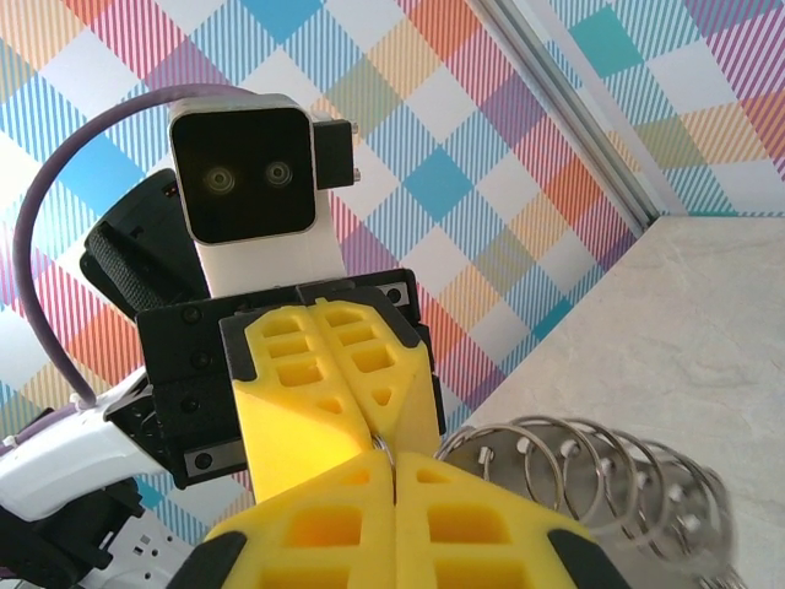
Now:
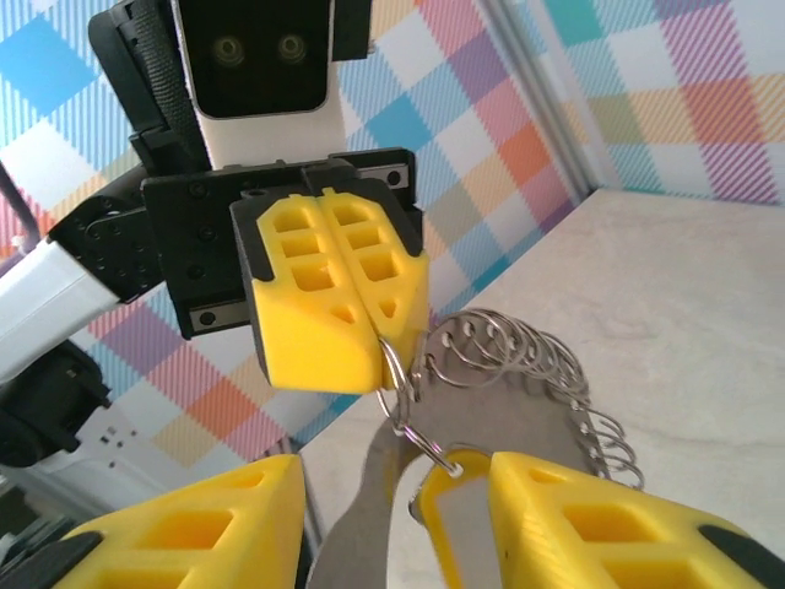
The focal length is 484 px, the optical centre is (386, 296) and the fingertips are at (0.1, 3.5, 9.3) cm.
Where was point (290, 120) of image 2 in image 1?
[284, 242]
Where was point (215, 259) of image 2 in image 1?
[211, 389]
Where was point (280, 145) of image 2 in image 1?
[276, 268]
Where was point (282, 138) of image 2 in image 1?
[278, 260]
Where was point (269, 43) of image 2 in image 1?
[257, 170]
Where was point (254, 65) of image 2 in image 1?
[244, 192]
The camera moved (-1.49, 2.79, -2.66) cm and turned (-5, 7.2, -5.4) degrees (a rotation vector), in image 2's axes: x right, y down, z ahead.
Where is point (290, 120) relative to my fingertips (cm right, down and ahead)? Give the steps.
Same point in image 1: (284, 242)
Lens distortion: small
With the camera's turn undone = (284, 242) rotated by (5, -7.2, 5.4) degrees = (224, 183)
Parallax in x = 224 - 290 = -66 px
Pixels from centre = 224 - 386 = -162 px
Depth = (focal length * move right - pixels from centre * move ahead) / parallax = (484 * (-1.49) - (-162) * (-2.66)) / (-66) = (-721.16 - 430.92) / (-66) = -1152.08 / (-66) = 17.5 cm
Right of the camera = (x - centre x) * depth / focal length = (290 - 386) * 17.5 / 484 = -3.5 cm
Down from the camera = (y - centre y) * depth / focal length = (120 - 296) * 17.5 / 484 = -6.4 cm
From the fingertips = (right, down, depth) - fingertips = (-3.5, -6.4, 17.5) - (0.1, 3.5, 9.3) = (-3.6, -9.9, 8.2) cm
Would closing now pinch that exact spot? no
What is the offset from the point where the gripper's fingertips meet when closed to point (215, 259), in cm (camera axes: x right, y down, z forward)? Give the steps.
Same point in image 1: (211, 389)
Lens distortion: small
With the camera's turn undone = (211, 389) rotated by (5, -7.2, 5.4) degrees = (135, 329)
Parallax in x = 135 - 215 = -80 px
Pixels from centre = 135 - 386 = -251 px
Depth = (focal length * move right - pixels from centre * move ahead) / parallax = (484 * (-1.49) - (-251) * (-2.66)) / (-80) = (-721.16 - 667.66) / (-80) = -1388.82 / (-80) = 17.4 cm
Right of the camera = (x - centre x) * depth / focal length = (215 - 386) * 17.4 / 484 = -6.1 cm
Down from the camera = (y - centre y) * depth / focal length = (259 - 296) * 17.4 / 484 = -1.3 cm
From the fingertips = (right, down, depth) - fingertips = (-6.1, -1.3, 17.4) - (0.1, 3.5, 9.3) = (-6.2, -4.8, 8.1) cm
Would closing now pinch that exact spot? no
